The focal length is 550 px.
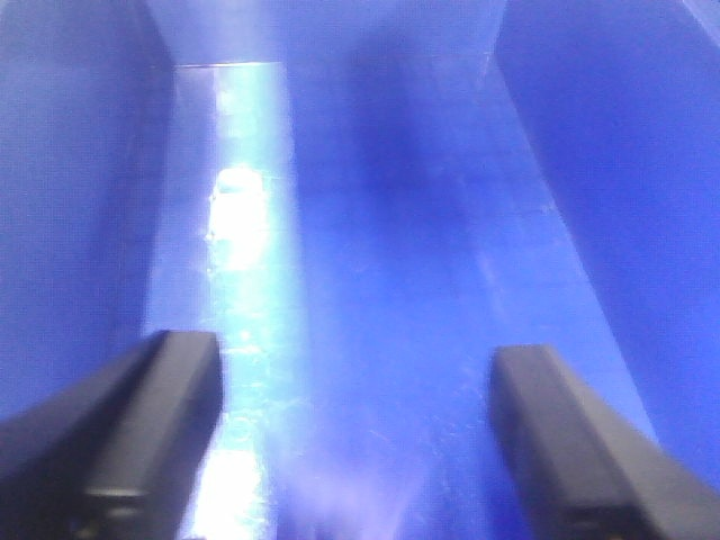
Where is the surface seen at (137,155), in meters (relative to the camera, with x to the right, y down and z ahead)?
(-0.157, -0.068, 0.416)

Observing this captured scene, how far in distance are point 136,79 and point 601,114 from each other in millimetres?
335

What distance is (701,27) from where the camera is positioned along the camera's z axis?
268 millimetres

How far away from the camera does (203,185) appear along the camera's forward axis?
1.363 ft

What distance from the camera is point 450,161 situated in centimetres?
43.5

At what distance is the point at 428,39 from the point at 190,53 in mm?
208

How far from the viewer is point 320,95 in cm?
47.8

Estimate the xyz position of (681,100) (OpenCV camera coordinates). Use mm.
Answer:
(170, -74, 284)

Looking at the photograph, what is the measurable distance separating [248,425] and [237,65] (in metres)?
0.32

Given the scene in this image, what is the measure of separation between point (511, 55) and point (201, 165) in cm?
27.3

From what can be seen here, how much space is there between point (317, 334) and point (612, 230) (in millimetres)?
193

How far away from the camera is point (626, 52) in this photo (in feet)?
1.06

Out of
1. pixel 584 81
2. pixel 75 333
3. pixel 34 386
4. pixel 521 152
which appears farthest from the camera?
pixel 521 152

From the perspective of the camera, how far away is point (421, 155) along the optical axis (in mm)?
438

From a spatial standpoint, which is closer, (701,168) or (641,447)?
(641,447)

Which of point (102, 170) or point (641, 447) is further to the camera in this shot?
point (102, 170)

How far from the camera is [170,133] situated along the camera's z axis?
44.6 centimetres

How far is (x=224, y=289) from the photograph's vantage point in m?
0.36

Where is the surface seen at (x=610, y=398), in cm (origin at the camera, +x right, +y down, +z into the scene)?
(15.1, 8.8, 32.1)

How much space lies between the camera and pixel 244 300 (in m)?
0.36

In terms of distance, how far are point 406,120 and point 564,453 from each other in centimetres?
40.5

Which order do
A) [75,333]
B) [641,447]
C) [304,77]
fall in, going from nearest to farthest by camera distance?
[641,447], [75,333], [304,77]

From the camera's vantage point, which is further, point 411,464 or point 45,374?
point 411,464
